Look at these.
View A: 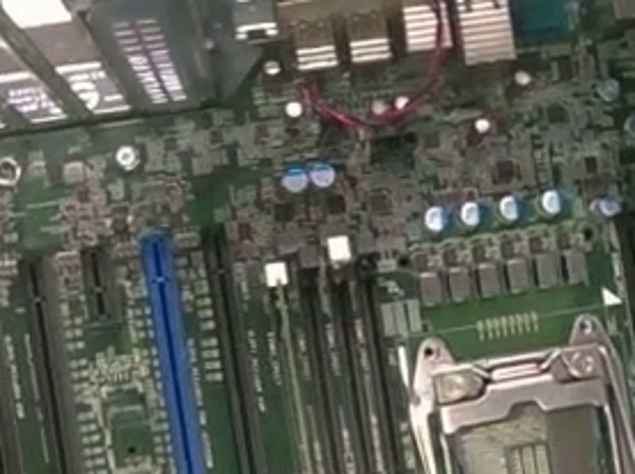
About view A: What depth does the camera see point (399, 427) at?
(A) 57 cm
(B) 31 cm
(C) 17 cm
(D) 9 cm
B
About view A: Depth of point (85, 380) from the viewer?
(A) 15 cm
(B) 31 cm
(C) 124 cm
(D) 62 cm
B
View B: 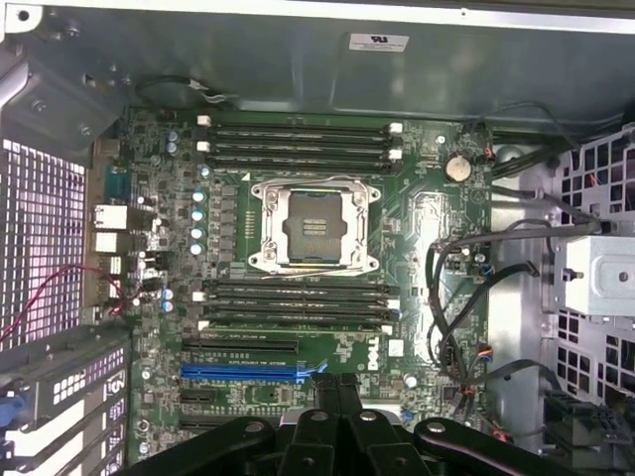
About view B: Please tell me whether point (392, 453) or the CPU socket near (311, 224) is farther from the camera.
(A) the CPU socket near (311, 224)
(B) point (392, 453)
A
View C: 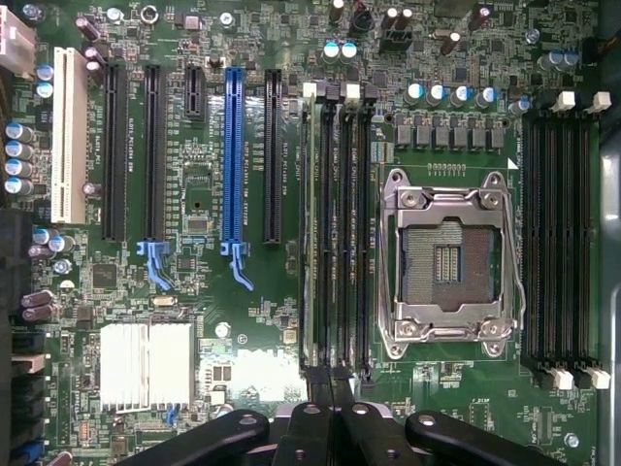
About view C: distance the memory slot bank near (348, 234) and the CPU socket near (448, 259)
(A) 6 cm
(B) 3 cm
A
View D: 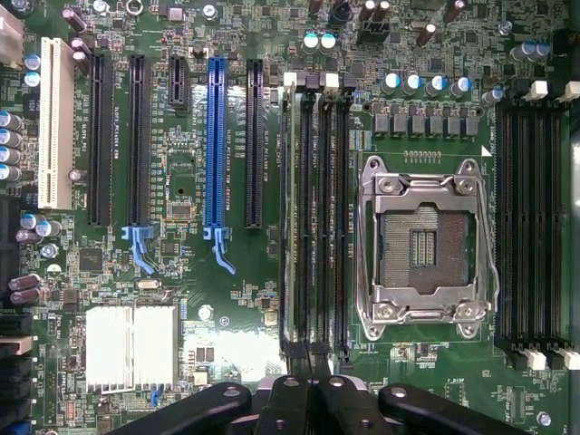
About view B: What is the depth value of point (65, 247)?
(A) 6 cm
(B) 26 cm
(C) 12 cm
B
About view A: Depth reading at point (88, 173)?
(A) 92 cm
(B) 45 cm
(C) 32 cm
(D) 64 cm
C
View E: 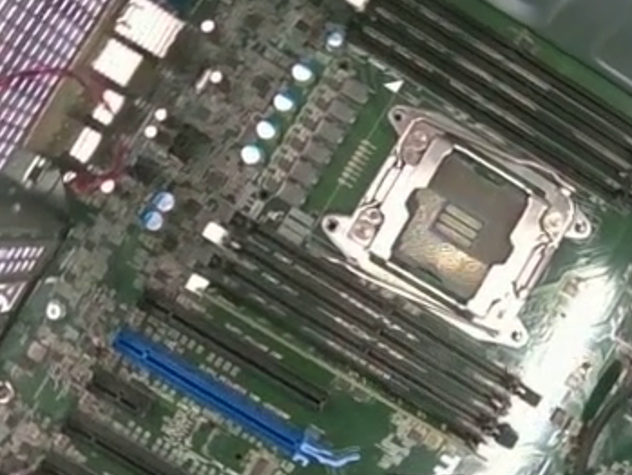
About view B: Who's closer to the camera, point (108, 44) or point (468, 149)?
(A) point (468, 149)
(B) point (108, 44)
B
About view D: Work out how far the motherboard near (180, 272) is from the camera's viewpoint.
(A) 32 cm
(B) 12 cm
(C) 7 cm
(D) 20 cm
D
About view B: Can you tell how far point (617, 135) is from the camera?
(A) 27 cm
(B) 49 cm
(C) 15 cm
A
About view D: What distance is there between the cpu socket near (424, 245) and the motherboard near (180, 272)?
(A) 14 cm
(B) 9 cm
A
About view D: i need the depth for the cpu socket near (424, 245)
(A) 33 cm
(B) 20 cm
B
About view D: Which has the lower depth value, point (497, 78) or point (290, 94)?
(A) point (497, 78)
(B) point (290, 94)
B
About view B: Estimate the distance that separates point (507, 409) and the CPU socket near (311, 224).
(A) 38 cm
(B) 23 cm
B
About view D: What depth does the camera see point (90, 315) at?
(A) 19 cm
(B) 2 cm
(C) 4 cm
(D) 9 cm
A
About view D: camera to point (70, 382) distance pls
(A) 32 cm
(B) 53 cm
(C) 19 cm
C
